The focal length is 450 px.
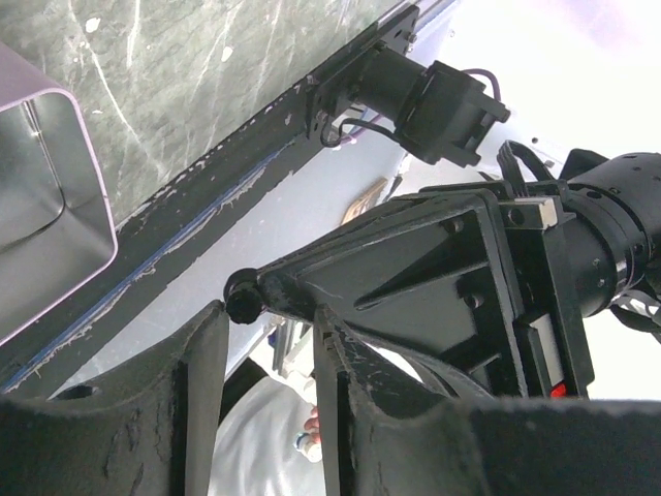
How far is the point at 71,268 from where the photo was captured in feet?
0.754

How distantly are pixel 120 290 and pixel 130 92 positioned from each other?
166 millimetres

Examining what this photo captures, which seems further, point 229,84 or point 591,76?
point 591,76

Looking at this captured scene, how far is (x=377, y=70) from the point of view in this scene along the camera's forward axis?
46.8 centimetres

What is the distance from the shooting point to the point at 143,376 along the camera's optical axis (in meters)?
0.077

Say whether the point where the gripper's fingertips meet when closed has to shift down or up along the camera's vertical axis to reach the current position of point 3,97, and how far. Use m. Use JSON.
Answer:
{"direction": "up", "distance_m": 0.070}

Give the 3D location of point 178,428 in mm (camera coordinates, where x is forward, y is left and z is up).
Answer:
(64, 23, -27)

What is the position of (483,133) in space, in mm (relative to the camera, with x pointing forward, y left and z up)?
(438, -144, 108)

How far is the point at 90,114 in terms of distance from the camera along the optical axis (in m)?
0.231

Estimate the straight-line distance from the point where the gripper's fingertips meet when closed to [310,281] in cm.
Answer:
1.6

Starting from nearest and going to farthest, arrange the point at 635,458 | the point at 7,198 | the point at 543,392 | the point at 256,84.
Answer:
the point at 635,458, the point at 543,392, the point at 7,198, the point at 256,84

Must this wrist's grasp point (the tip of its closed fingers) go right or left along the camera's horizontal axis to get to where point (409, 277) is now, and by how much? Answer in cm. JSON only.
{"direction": "right", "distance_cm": 4.9}

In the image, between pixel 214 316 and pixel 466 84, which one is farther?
pixel 466 84

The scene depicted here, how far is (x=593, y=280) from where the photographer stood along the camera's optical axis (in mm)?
189

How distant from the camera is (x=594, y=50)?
24.24 inches

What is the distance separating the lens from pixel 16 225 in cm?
22.7

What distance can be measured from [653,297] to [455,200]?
126mm

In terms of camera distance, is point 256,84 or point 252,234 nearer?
point 256,84

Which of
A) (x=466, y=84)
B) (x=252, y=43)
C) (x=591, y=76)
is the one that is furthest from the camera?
(x=591, y=76)

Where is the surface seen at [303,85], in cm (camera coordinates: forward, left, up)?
(41.0, 2.6, 15.0)

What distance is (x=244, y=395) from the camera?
108.7 cm

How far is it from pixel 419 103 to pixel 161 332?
1.152 feet

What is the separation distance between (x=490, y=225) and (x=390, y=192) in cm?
89.5

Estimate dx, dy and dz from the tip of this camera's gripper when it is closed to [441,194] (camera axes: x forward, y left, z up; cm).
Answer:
(3.0, -6.3, 3.9)

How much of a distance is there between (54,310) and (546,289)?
30.1cm

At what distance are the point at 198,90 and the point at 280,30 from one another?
0.284 ft

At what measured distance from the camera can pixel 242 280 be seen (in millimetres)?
151
